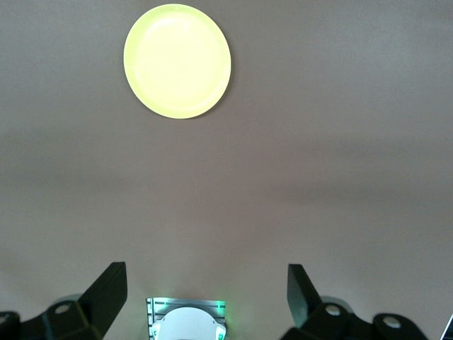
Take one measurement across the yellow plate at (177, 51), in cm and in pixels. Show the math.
True size ≈ 18.5 cm
Edge pixels: (124, 61), (230, 61)
Size in the image = 230 - 124 = 106 px
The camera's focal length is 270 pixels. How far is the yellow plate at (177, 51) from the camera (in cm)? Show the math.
Depth = focal length · true size / size in the image = 270 · 18.5 / 106 = 47.1 cm
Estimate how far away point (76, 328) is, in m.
0.094
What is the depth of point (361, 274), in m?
0.644
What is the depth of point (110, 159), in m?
0.549
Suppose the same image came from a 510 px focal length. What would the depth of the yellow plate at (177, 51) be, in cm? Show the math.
Depth = focal length · true size / size in the image = 510 · 18.5 / 106 = 89.0 cm
